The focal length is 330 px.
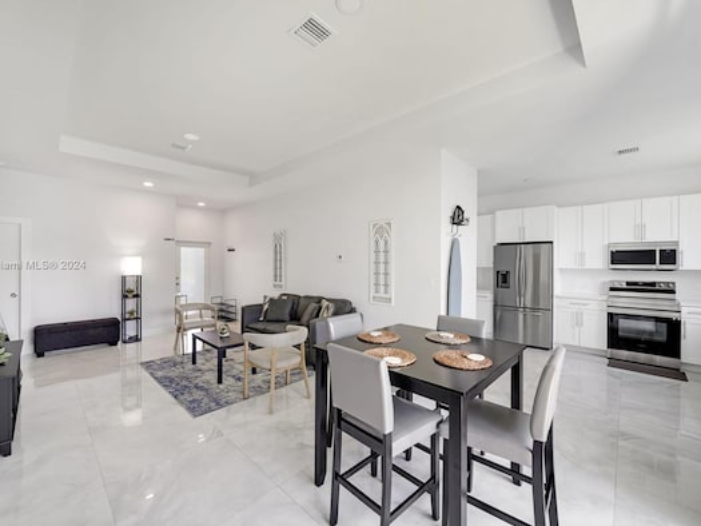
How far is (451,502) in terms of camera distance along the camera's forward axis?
4.97ft

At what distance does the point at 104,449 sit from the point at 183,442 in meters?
0.57

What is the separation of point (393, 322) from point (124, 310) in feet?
15.7

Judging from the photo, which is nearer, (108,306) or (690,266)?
(690,266)

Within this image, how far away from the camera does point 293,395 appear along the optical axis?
353 centimetres

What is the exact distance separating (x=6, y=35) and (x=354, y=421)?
3.14 meters

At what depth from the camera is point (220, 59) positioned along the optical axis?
251cm

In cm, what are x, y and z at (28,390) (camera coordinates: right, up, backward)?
(-358, -142, -355)

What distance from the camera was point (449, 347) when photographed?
2.29 m

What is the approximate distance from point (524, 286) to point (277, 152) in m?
4.53

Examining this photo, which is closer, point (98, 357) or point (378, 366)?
point (378, 366)

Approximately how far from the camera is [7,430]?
2345mm

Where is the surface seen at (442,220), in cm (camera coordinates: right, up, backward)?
(111, 51, -405)

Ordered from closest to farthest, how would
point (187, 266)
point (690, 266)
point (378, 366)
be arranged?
point (378, 366), point (690, 266), point (187, 266)

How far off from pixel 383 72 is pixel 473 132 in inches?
49.8

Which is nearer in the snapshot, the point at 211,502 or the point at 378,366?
the point at 378,366

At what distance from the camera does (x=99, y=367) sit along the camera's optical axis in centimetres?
434

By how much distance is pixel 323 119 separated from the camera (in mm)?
3598

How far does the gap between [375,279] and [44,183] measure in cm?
539

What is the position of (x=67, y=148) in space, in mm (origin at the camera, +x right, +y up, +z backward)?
(-3524, 1417, -4008)

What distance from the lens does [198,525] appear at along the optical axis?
1.78m

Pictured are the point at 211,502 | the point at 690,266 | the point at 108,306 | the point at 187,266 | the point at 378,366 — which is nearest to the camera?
the point at 378,366

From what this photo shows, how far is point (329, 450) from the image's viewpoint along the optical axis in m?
2.53
